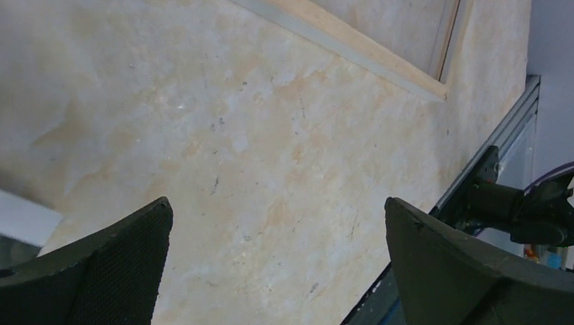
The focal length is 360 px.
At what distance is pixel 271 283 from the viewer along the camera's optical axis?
287mm

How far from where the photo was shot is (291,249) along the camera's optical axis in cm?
29.5

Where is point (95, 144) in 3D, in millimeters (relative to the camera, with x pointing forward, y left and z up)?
(173, 93, 9)

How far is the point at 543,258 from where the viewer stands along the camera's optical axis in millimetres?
456

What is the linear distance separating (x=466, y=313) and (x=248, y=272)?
0.653ft

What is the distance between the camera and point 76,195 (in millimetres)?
172

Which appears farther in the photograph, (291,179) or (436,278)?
(291,179)

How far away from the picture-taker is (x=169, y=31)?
186 mm

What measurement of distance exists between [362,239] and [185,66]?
254 millimetres

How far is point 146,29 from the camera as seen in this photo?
0.582ft

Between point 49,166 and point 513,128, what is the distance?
0.687 metres

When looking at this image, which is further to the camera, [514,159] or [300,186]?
[514,159]

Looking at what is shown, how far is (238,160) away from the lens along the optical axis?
237mm

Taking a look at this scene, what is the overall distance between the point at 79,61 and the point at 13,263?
9.3cm

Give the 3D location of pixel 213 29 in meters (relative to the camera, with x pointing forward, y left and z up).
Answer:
(0.202, 0.041, 0.075)

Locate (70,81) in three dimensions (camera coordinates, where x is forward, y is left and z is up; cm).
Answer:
(16.0, 9.7, 3.6)

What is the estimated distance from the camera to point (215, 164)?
0.224 meters

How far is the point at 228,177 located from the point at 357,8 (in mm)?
167

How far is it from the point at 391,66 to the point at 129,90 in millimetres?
236

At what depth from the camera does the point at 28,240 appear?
0.156m

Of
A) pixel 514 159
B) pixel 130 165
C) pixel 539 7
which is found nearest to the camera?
pixel 130 165

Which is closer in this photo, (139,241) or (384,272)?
(139,241)

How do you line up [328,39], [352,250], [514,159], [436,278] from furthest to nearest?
[514,159] > [352,250] > [328,39] > [436,278]
